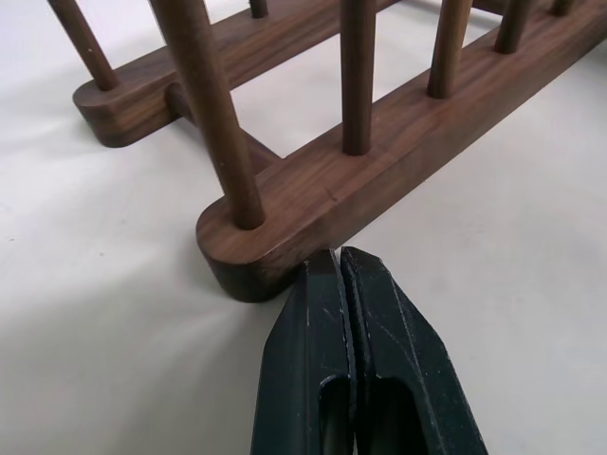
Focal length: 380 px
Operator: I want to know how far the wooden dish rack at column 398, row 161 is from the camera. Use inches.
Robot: About 4.1 inches.
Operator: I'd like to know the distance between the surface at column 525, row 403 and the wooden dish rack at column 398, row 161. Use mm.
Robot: About 65 millimetres.
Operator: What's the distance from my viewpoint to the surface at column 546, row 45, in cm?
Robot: About 13.5 centimetres.
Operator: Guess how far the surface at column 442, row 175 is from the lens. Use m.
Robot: About 0.122 metres.
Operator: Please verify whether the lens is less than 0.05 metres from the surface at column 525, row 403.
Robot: No.
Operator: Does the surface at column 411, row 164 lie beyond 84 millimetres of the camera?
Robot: Yes.
